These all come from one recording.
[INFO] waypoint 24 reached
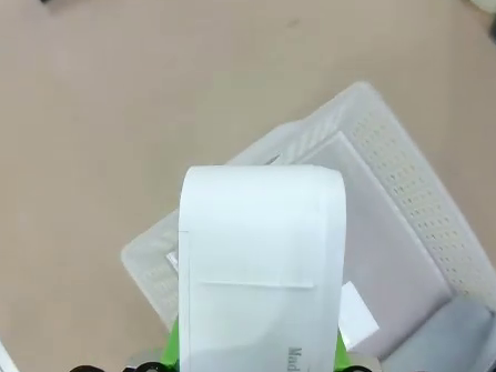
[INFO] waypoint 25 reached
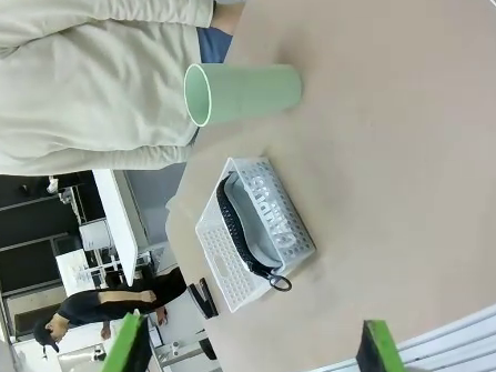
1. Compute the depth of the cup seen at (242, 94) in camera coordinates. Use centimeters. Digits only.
49.3
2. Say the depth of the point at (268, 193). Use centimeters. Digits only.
61.2
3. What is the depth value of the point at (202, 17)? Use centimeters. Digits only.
77.5
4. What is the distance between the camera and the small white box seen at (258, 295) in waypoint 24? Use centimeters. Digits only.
10.1
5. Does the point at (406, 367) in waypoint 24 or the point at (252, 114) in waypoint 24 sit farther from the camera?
point at (252, 114) in waypoint 24
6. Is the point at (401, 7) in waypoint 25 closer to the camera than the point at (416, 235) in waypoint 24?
No.
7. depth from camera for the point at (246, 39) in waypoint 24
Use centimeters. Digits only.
36.7
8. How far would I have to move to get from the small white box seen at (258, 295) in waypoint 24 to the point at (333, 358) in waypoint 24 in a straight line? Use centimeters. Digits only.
2.7
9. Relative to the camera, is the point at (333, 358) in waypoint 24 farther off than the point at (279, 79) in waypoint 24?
No.
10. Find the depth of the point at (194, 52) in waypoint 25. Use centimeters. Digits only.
82.6
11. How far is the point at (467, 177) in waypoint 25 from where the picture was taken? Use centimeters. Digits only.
37.9
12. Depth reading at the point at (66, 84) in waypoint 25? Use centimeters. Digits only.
73.0
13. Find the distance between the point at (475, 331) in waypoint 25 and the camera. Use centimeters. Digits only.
46.5
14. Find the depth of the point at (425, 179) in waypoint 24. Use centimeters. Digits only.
31.7
